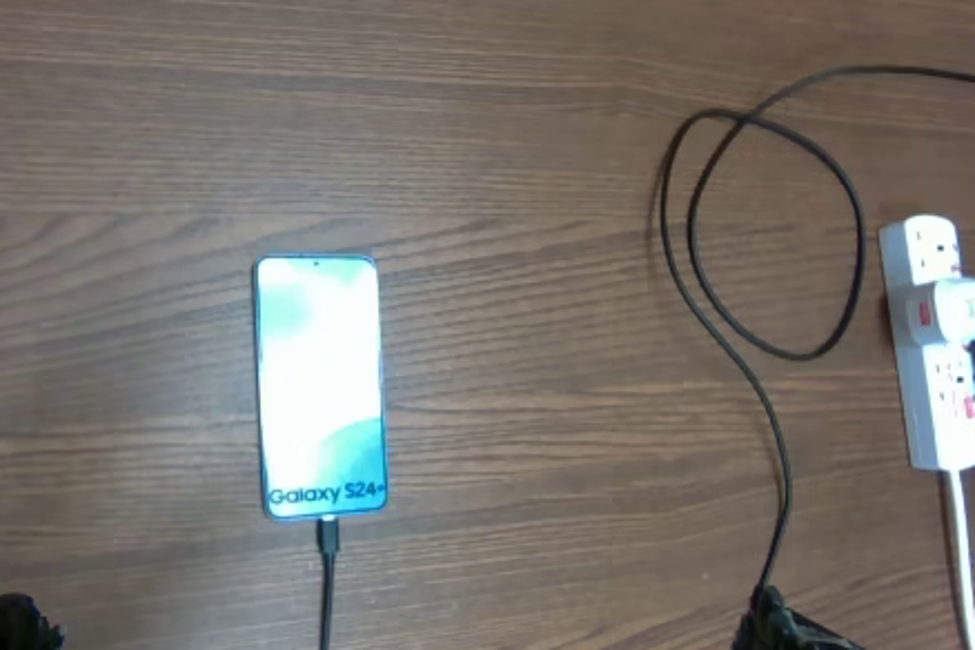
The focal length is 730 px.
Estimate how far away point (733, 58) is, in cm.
57.1
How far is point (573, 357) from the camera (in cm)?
50.6
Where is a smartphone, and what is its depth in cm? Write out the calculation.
Position in the image: (317, 290)
Endpoints: (314, 255), (326, 515)
Apparent size = sqrt((326 - 314)^2 + (515 - 255)^2) = 260 px
Physical size ≈ 15.9 cm
Depth = focal length * physical size / apparent size = 730 * 15.9 / 260 = 44.6 cm
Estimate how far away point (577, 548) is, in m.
0.50
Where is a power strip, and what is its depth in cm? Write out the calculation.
Position in the image: (944, 424)
Endpoints: (915, 216), (951, 467)
Apparent size = sqrt((951 - 915)^2 + (467 - 216)^2) = 254 px
Physical size ≈ 20.5 cm
Depth = focal length * physical size / apparent size = 730 * 20.5 / 254 = 58.9 cm
